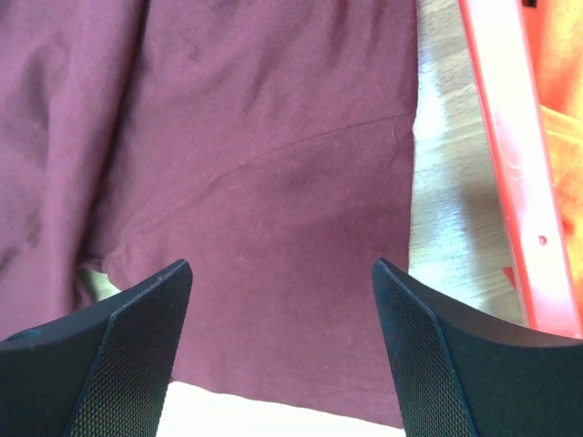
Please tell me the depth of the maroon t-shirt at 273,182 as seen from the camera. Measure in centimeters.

21.1 centimeters

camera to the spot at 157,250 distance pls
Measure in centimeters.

24.8 centimeters

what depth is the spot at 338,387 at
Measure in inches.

8.9 inches

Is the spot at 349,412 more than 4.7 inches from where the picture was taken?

yes

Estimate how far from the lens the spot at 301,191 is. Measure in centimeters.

20.7 centimeters

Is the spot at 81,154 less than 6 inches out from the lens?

no

